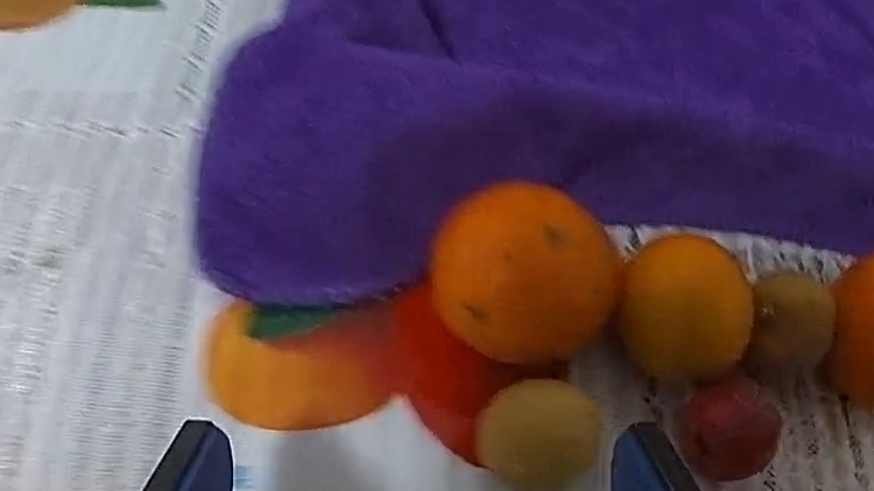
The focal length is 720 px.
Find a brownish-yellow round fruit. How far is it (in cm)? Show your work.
Location: (540, 428)
Endpoints: (477, 435), (601, 435)
Size in pixels = 601 - 477 = 124 px
True size ≈ 2.6 cm
Distance = focal length * true size / size in pixels = 720 * 2.6 / 124 = 15.1 cm
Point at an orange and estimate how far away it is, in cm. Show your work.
Location: (527, 269)
Endpoints: (444, 219), (602, 329)
Size in pixels = sqrt((602 - 444)^2 + (329 - 219)^2) = 193 px
True size ≈ 4.0 cm
Distance = focal length * true size / size in pixels = 720 * 4.0 / 193 = 14.9 cm
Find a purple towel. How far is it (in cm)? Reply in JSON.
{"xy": [714, 49], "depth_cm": 22.6}
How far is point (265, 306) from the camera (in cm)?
16.0
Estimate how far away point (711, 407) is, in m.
0.145
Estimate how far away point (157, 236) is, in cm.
16.6
